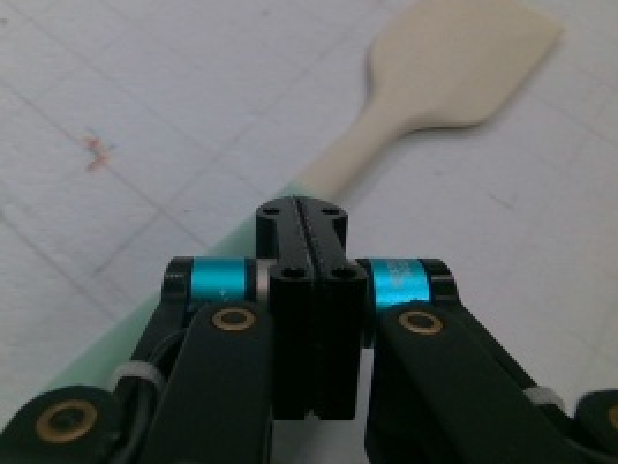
What's the depth of the spot at pixel (340, 248) in this frame in cm? Number only.
=> 8.5
What distance is the spot at pixel (40, 298) from the camera at in cm? Number only.
=> 10.2
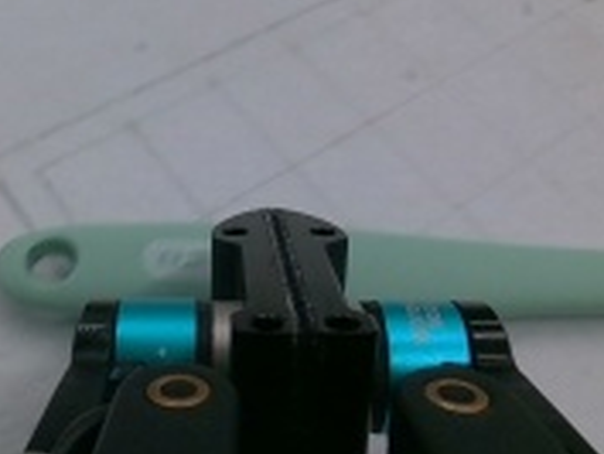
What's the depth of the spot at pixel (8, 179) in this frame in cm? Number only.
=> 12.3
What distance is the spot at pixel (564, 189) from the camera at in cm? Number only.
=> 14.6
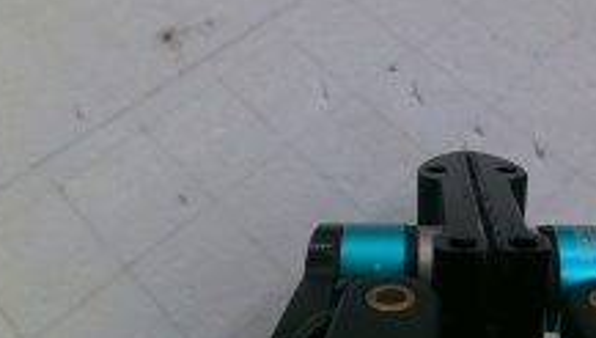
What's the depth of the spot at pixel (336, 28) in this frame in cm? Number only.
=> 14.6
What distance is the spot at pixel (454, 325) from the camera at in cm? Number only.
=> 7.5
